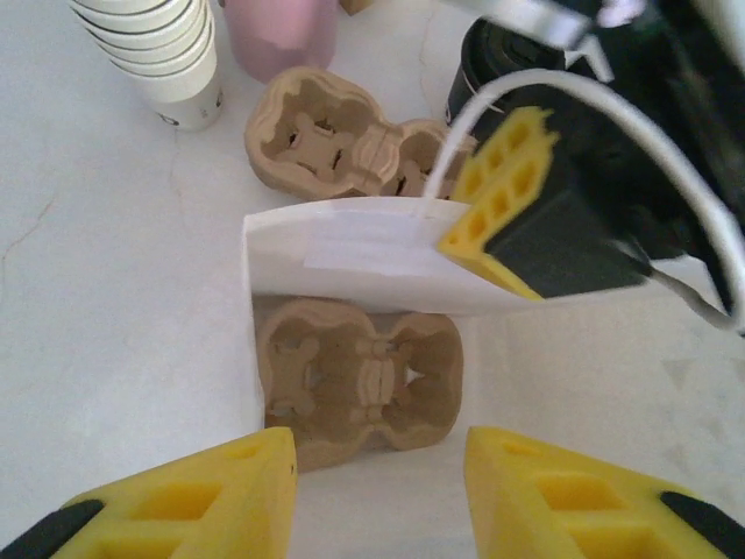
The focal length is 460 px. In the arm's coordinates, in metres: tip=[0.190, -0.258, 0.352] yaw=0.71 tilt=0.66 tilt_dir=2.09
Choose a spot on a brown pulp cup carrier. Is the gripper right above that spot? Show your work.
Brown pulp cup carrier: at (359, 379)
Going straight down, the gripper lands at: (329, 390)
Offset right in the picture ~ 0.022 m
Offset up in the picture ~ 0.009 m
Picture right, in the arm's axes = (cos(yaw), sin(yaw)) = (cos(0.71), sin(0.71)) = (0.758, 0.652)
Picture up, in the arm's axes = (-sin(yaw), cos(yaw)) = (-0.652, 0.758)
Move = offset right * picture right + offset up * picture up = 0.022 * (0.758, 0.652) + 0.009 * (-0.652, 0.758) = (0.011, 0.021) m
Target = tip + move = (0.190, -0.258) + (0.011, 0.021) = (0.201, -0.237) m
Length of the move = sqrt(0.011**2 + 0.021**2) = 0.024 m
Lined up (within 0.02 m)? 0.024 >= 0.02, so no
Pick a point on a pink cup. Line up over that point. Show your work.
Pink cup: at (283, 30)
Going straight down, the gripper lands at: (329, 390)
Offset right in the picture ~ -0.042 m
Offset up in the picture ~ 0.296 m
Picture right, in the arm's axes = (cos(yaw), sin(yaw)) = (cos(0.71), sin(0.71)) = (0.758, 0.652)
Picture up, in the arm's axes = (-sin(yaw), cos(yaw)) = (-0.652, 0.758)
Move = offset right * picture right + offset up * picture up = -0.042 * (0.758, 0.652) + 0.296 * (-0.652, 0.758) = (-0.225, 0.197) m
Target = tip + move = (0.190, -0.258) + (-0.225, 0.197) = (-0.035, -0.061) m
Length of the move = sqrt((-0.225)**2 + 0.197**2) = 0.299 m
Lined up before the move (within 0.02 m)? 0.299 >= 0.02, so no
